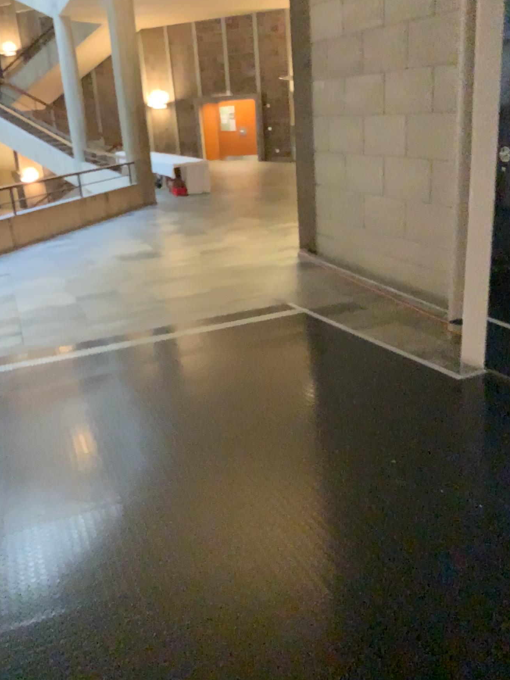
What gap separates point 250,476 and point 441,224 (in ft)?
8.71

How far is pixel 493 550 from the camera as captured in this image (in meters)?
2.28

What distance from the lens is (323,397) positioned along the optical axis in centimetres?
374

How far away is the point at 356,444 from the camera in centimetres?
316

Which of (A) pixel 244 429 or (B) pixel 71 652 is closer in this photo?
(B) pixel 71 652

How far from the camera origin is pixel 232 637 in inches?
78.1

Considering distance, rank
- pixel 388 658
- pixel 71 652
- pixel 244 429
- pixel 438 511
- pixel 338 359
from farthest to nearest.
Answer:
pixel 338 359 > pixel 244 429 > pixel 438 511 > pixel 71 652 > pixel 388 658

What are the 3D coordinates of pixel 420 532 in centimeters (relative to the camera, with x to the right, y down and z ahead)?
(63, 73, 241)

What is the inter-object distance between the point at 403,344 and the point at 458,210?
1041 mm

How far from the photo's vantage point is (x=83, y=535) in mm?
2602

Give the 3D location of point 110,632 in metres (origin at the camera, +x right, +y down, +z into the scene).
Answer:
(-0.47, 0.94, 2.06)

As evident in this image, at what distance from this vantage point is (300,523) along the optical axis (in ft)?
8.36

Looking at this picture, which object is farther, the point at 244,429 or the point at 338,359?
the point at 338,359

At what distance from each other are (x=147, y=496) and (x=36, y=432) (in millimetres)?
1146

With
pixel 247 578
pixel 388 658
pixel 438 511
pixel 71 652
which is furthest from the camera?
pixel 438 511

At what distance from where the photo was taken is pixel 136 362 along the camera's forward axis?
183 inches

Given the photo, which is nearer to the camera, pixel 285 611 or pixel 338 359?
pixel 285 611

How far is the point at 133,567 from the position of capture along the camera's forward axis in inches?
93.3

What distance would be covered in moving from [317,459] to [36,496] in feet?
4.37

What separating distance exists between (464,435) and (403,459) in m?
0.39

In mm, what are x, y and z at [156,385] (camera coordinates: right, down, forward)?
(-647, 301, 4155)

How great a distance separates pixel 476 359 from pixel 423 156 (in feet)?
5.27

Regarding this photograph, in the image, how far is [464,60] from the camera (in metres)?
3.85
